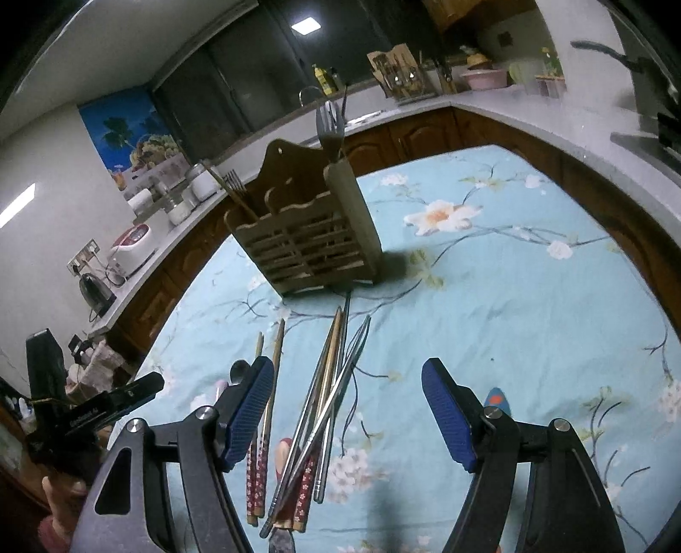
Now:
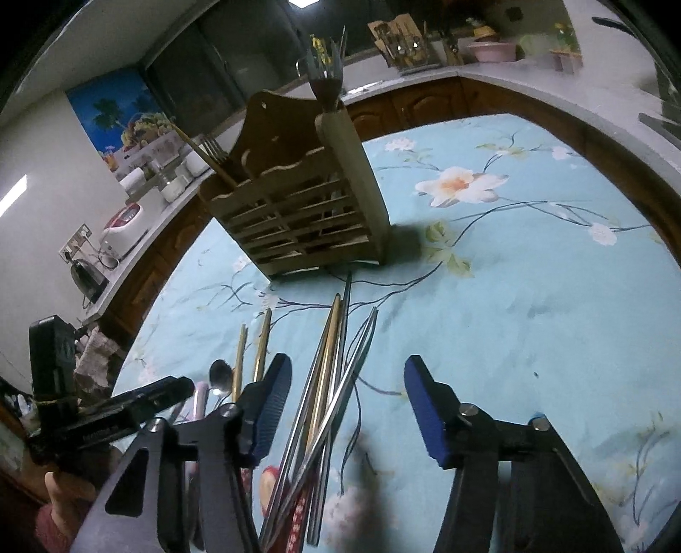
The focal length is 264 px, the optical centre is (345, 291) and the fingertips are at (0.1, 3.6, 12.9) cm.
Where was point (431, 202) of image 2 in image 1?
[416, 231]
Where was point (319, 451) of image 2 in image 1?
[324, 424]
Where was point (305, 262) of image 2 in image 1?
[313, 282]
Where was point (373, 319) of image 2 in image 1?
[367, 325]
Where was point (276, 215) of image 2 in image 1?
[290, 243]
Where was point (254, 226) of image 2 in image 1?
[272, 252]
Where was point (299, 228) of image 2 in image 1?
[308, 254]
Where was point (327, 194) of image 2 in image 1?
[331, 228]
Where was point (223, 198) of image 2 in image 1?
[247, 227]
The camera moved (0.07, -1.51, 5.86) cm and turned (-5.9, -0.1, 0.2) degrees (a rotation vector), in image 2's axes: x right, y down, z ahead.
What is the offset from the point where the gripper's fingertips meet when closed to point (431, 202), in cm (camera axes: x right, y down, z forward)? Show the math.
Match in image 1: (416, 231)
Lens distortion: too large to triangulate
Depth ≈ 26.7 cm
Right of the camera ≈ 9.4 cm
Down from the camera ≈ -9.9 cm
Offset = (right, down, depth) - fingertips = (9.4, -9.9, 26.7) - (0.1, 3.6, 12.9) = (9.3, -13.5, 13.8) cm
Between the fingers? no
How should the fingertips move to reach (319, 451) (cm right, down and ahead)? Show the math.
Match in image 1: (324, 424)
Lens distortion: too large to triangulate
Depth ≈ 14.5 cm
Right of the camera ≈ -1.7 cm
Down from the camera ≈ 10.2 cm
Offset = (right, down, depth) - fingertips = (-1.7, 10.2, 14.5) - (0.1, 3.6, 12.9) = (-1.8, 6.6, 1.6) cm
Between the fingers? no
